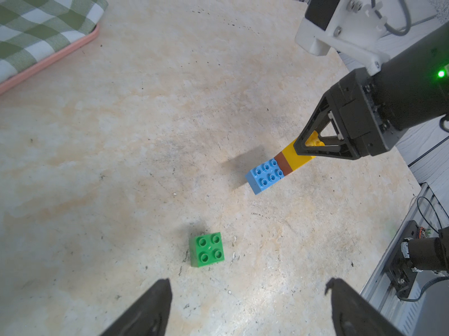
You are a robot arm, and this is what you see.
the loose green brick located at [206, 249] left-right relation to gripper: Left.
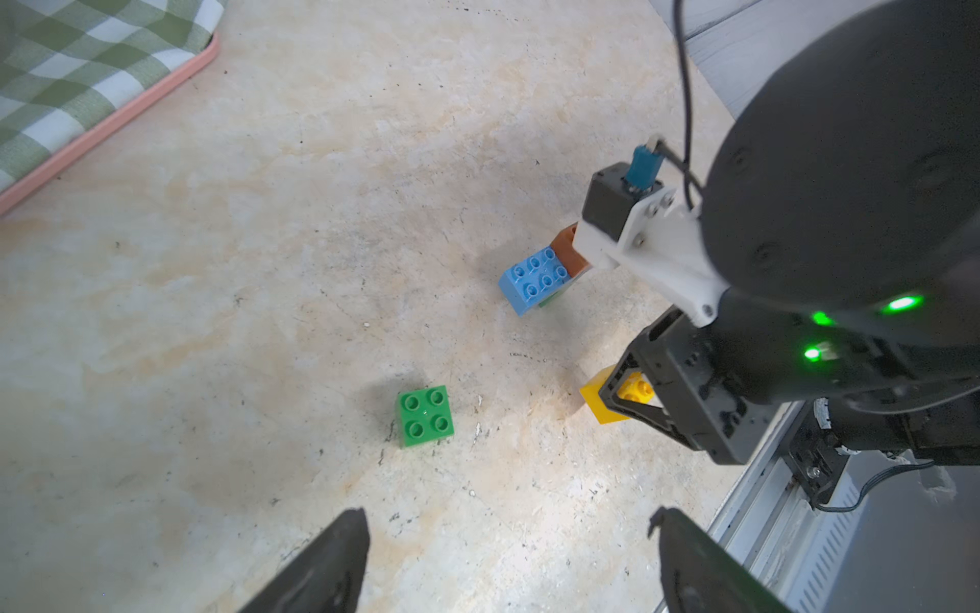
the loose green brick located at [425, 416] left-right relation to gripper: Left.
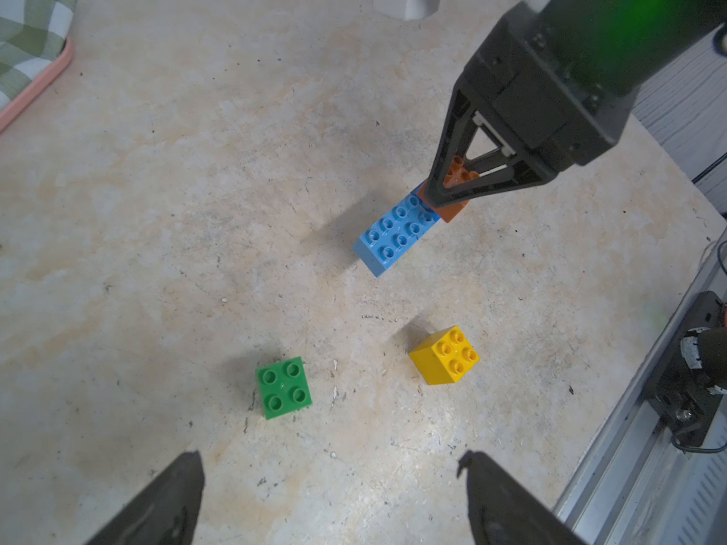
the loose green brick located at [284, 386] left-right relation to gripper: Left.
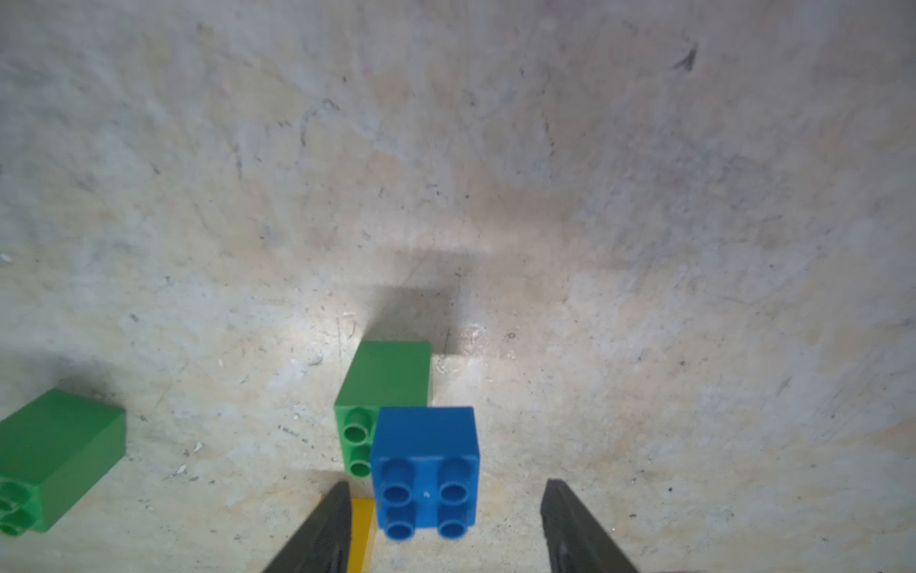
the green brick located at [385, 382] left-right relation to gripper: Left.
